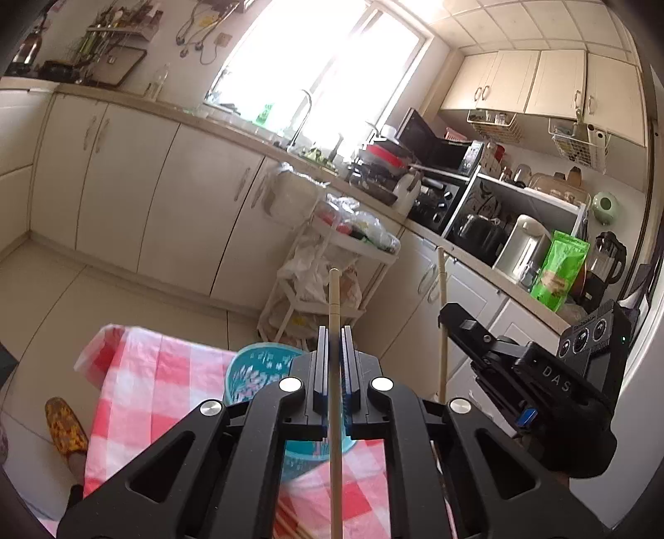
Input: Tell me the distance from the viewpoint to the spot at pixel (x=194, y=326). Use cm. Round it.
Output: 97 cm.
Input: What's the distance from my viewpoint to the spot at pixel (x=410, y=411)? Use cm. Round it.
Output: 7 cm.
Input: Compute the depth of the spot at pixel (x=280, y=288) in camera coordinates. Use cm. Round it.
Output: 106 cm.
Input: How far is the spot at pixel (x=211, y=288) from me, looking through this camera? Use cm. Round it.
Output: 107 cm.
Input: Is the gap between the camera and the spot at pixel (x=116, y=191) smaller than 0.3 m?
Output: No.
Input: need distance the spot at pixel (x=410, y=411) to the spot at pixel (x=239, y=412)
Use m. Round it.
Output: 0.06 m.
